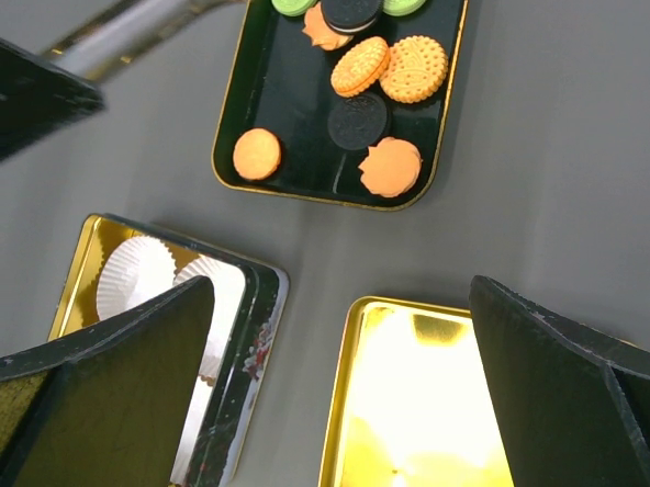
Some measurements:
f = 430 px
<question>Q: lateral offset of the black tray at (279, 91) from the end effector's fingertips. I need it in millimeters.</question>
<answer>54 mm left</answer>
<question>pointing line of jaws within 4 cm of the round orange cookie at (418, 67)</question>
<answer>no</answer>
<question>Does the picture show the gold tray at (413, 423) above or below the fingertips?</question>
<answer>below</answer>
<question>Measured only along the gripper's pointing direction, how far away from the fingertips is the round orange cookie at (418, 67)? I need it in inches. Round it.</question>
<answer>about 8 in</answer>
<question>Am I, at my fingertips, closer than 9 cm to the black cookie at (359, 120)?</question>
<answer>no</answer>
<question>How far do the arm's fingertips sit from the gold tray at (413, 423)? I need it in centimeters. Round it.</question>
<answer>about 17 cm</answer>
